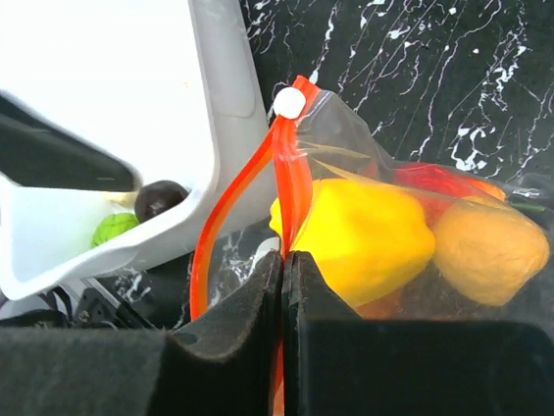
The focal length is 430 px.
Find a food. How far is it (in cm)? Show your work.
Position in the image: (162, 194)
Endpoints: (134, 208), (181, 185)
Span in pixels = sqrt((181 - 134)^2 + (208 - 185)^2) = 52 px
Actual span: about 5.8 cm
Depth = focal length * actual span / span in pixels = 430 * 5.8 / 52 = 48.0 cm
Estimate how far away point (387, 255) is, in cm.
22.7
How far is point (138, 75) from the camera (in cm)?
60.7
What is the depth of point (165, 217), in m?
0.332
